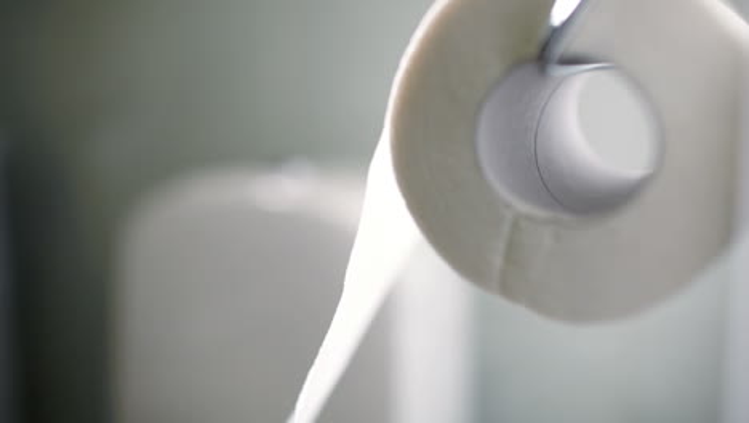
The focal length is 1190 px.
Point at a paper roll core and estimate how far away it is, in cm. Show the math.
Pixel: (567, 140)
Endpoints: (477, 133), (660, 145)
Apparent size = sqrt((660 - 477)^2 + (145 - 133)^2) = 183 px
Actual size: about 4.2 cm
Distance = focal length * actual size / apparent size = 1190 * 4.2 / 183 = 27.3 cm
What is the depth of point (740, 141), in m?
0.235
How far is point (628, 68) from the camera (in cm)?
24.5
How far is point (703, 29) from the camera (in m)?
0.238
